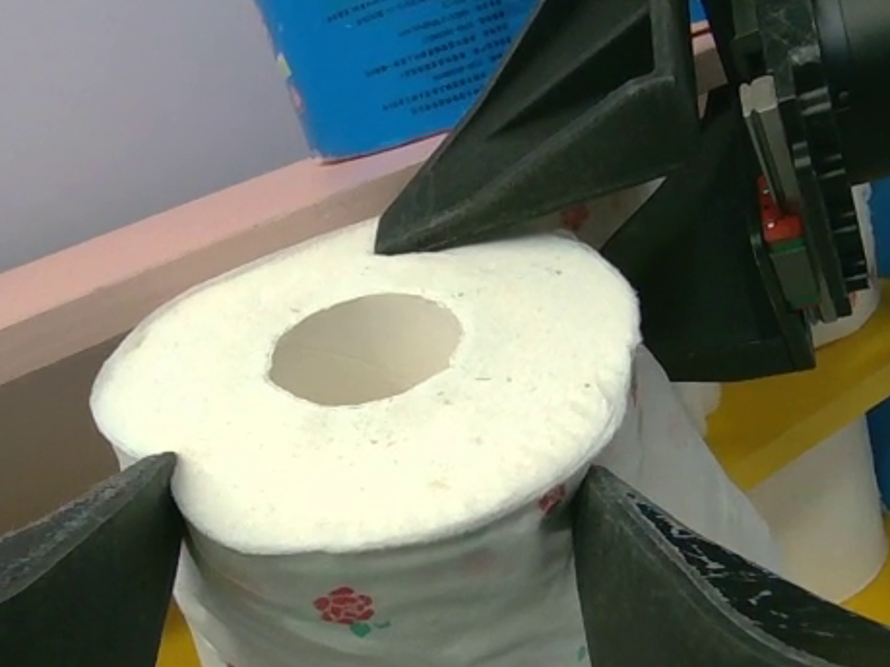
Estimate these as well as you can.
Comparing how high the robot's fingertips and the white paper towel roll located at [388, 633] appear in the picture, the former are higher.
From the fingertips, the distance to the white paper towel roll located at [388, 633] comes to 0.03 m.
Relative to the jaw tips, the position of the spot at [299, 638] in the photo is lower.
